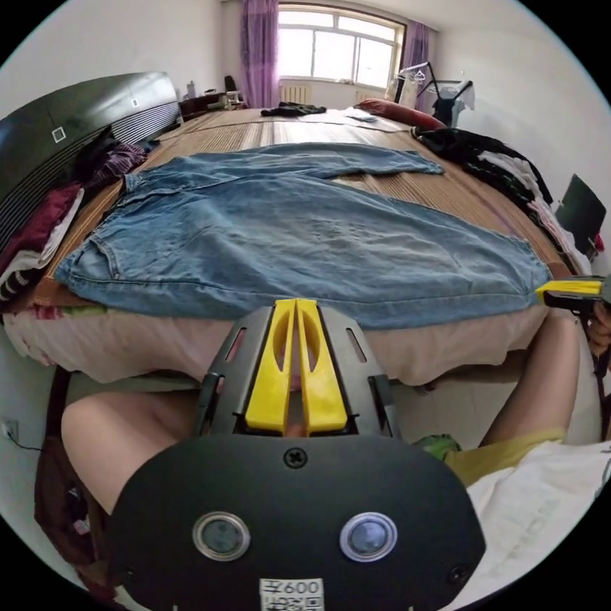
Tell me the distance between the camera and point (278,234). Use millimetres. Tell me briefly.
Approximately 425 millimetres.
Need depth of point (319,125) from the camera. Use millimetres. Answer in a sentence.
Its depth is about 1128 millimetres.
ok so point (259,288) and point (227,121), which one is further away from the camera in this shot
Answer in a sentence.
Point (227,121), it's more distant.
